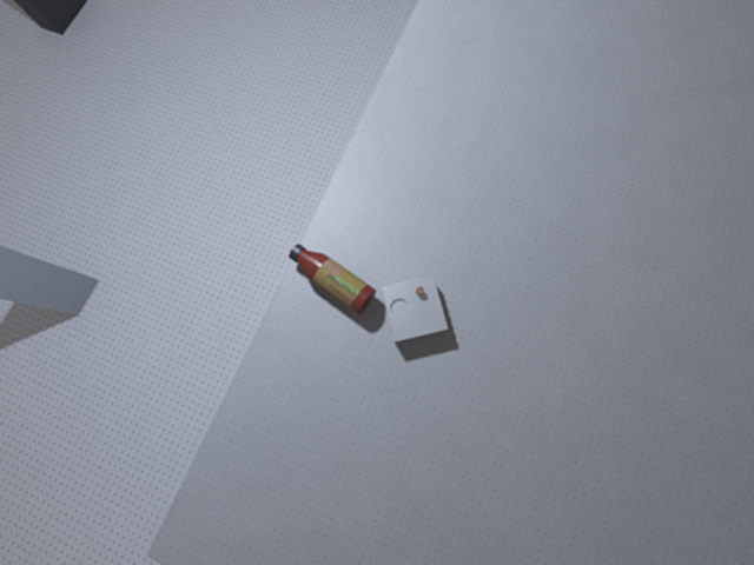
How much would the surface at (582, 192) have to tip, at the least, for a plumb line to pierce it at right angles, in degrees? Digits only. 0
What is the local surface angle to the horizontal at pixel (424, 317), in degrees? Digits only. 0
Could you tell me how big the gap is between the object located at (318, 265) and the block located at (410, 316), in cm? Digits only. 0.9
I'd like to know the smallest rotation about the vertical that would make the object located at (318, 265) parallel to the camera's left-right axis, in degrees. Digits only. 36
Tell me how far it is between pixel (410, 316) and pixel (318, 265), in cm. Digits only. 16.6
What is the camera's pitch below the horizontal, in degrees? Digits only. 75
